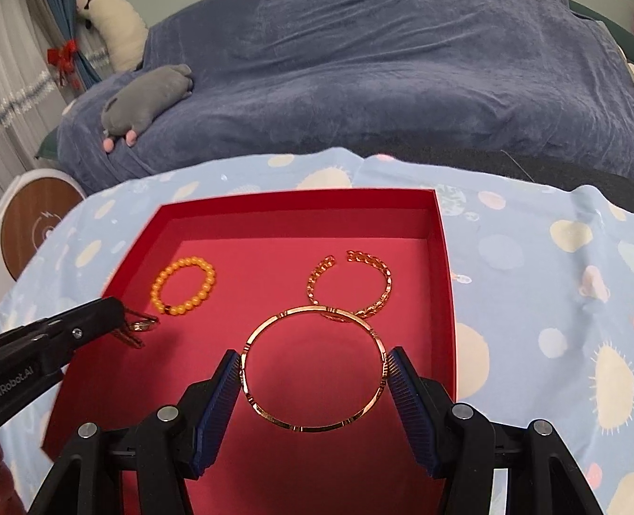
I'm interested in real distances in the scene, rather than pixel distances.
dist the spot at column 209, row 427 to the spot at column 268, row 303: 13.7 centimeters
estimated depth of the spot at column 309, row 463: 13.0 centimeters
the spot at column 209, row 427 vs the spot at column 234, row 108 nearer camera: the spot at column 209, row 427
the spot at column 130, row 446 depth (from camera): 5.8 centimeters
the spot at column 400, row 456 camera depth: 12.3 centimeters
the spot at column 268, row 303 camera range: 20.8 centimeters
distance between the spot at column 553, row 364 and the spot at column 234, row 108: 89.7 centimeters
